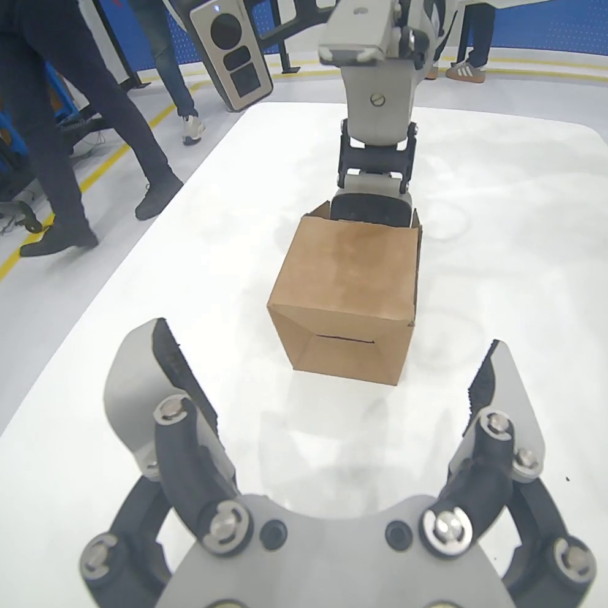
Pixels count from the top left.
Prompt: Width across the cardboard seen at <342, 304>, please. Use centimetres.
Response: 8.1 centimeters.

Prompt: What's the depth of the cardboard seen at <342, 304> in this frame? Use centimetres.
Response: 16.1 centimeters.

